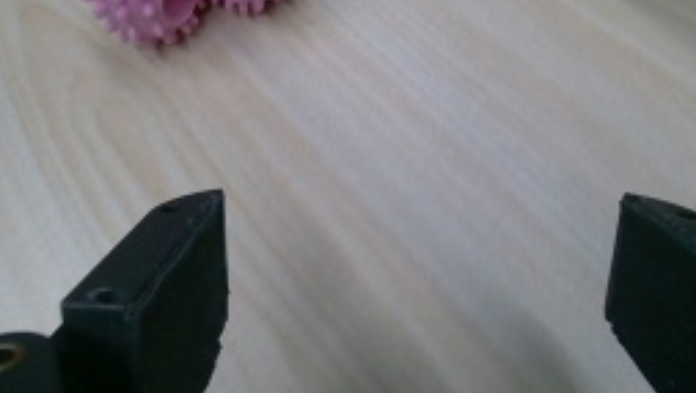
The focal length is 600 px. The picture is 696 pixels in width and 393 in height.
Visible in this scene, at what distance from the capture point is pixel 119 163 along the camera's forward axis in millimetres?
157

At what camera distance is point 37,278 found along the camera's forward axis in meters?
0.145

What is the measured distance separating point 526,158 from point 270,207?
63 millimetres

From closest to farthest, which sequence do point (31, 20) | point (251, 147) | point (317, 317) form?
point (317, 317) → point (251, 147) → point (31, 20)

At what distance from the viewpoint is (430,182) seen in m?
0.144

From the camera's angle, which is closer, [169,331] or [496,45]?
[169,331]

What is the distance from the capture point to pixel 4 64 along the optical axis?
17.7 cm

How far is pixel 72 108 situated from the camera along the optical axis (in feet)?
0.548

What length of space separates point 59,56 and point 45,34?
11 millimetres

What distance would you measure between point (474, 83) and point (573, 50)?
0.028 metres

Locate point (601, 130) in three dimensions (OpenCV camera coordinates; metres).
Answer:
(0.062, -0.016, 0.145)

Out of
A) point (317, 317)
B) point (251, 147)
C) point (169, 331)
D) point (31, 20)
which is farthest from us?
point (31, 20)

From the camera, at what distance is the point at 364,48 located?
0.164 meters

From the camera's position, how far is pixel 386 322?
0.131 meters

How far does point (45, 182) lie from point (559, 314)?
131 millimetres

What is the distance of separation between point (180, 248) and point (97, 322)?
0.016 m

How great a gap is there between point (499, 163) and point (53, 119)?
0.396ft

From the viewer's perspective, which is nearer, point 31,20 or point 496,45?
point 496,45

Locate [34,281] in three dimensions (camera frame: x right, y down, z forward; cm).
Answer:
(-7.5, 2.0, 14.5)

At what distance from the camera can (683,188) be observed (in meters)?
0.136

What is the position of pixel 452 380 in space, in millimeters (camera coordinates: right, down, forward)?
(22, 38, 124)

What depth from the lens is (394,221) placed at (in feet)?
0.462
